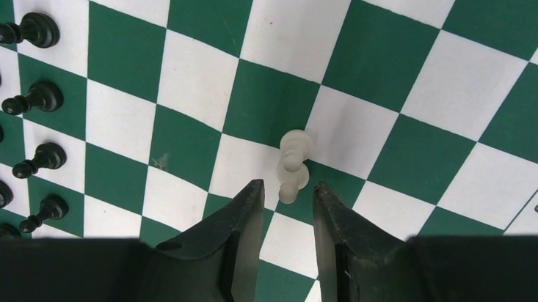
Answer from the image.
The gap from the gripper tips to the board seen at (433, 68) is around 8 cm.
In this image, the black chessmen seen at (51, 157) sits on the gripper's left.
